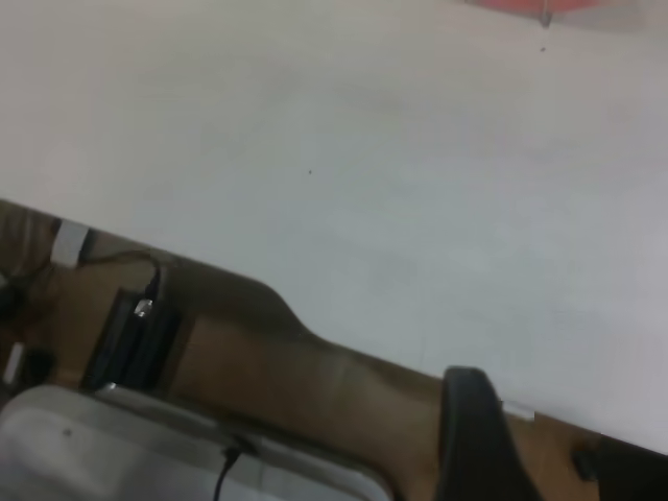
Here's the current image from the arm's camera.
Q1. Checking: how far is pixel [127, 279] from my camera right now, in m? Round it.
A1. 1.44 m or so.

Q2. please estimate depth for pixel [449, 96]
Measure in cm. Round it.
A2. Estimated at 46 cm.

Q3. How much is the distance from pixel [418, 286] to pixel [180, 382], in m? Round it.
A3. It's about 1.03 m.

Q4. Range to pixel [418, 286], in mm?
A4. Approximately 434 mm.

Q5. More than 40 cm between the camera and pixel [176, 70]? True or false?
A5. True.

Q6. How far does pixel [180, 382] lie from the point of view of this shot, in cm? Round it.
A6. Around 136 cm.

